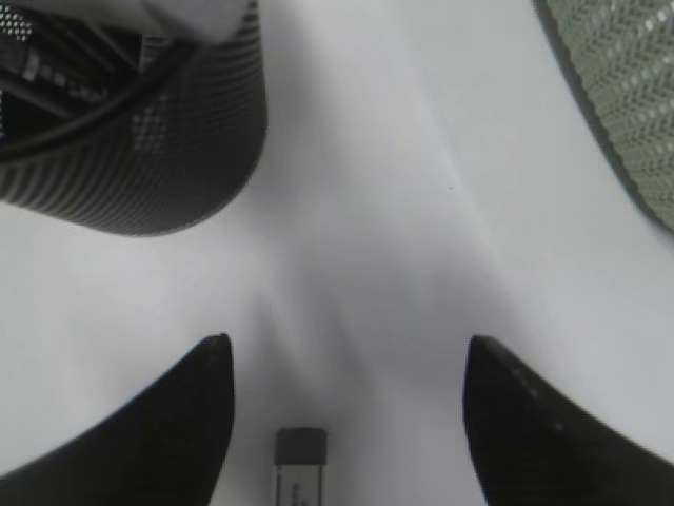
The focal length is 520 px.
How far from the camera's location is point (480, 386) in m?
0.11

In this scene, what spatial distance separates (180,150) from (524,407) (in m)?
0.08

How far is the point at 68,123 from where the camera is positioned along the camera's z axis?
0.238ft

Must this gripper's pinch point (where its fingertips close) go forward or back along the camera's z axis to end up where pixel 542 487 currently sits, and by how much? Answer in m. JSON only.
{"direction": "back", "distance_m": 0.041}

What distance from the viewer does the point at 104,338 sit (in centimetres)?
15.5

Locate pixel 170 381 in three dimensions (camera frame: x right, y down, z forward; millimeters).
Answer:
(-30, 27, 95)

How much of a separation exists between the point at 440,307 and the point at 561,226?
2.00 inches

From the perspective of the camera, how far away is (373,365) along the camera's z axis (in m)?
0.16

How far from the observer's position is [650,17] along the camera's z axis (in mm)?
135

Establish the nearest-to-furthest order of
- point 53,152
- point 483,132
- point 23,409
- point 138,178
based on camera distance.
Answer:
point 53,152 → point 138,178 → point 23,409 → point 483,132

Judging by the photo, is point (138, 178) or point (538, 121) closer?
point (138, 178)

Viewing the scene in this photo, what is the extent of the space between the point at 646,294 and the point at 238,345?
0.14 m

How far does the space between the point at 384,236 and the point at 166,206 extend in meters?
0.07

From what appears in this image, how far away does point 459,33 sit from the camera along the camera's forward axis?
18.0 centimetres

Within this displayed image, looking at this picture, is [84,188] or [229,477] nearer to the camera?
[84,188]

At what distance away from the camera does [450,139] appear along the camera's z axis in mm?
175

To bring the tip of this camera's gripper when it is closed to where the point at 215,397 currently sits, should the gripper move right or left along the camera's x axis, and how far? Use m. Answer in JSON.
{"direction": "left", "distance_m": 0.027}

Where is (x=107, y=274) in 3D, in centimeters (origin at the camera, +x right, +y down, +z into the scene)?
(-6.9, 1.2, 15.7)

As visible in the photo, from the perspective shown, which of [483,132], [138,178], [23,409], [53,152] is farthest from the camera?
[483,132]

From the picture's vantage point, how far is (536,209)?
6.94 inches

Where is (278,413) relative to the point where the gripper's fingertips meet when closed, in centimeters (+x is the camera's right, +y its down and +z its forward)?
(-2.0, 1.9, 3.8)

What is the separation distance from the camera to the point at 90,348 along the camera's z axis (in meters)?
0.15

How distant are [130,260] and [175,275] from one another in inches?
0.55

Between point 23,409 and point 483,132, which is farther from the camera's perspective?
point 483,132

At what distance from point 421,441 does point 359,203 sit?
77mm

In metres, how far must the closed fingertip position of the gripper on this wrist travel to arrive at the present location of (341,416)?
0.05

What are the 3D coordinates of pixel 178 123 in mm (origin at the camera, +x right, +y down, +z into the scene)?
(-28, -19, 92)
